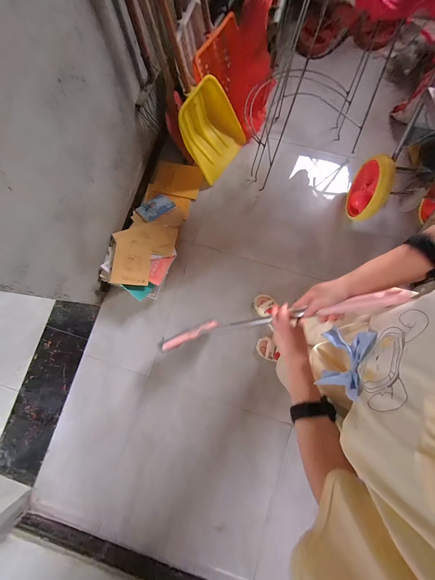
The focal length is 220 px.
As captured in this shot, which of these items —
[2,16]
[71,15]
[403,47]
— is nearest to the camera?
[2,16]

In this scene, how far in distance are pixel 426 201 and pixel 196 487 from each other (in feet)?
5.829

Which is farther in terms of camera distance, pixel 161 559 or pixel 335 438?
pixel 161 559

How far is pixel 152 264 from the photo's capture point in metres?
1.134

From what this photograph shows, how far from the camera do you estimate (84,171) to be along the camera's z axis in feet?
2.895

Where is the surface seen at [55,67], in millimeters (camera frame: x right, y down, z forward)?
(-503, -689, 678)

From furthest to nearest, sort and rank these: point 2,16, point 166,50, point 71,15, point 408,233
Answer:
point 408,233 > point 166,50 > point 71,15 > point 2,16

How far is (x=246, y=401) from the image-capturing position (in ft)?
3.781

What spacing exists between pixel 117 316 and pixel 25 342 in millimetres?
504

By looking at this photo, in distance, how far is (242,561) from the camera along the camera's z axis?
98.7cm

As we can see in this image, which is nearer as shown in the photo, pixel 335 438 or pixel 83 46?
pixel 335 438

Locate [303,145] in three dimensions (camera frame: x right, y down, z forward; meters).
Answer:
(0.534, -0.904, 1.364)

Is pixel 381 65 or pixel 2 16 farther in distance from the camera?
pixel 381 65

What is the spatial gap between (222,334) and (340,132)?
4.489 ft

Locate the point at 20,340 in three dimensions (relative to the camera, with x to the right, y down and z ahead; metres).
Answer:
(-1.130, 0.291, 1.254)

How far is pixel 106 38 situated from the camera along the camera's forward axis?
31.61 inches

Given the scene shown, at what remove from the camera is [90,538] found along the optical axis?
1.025 metres

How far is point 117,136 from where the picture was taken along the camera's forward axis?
3.313 ft

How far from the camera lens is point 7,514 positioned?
97.5 centimetres

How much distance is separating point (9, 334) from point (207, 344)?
3.779 ft

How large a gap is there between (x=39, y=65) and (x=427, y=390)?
111.2cm

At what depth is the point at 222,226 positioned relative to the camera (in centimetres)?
129.6

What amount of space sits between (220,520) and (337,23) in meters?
2.705
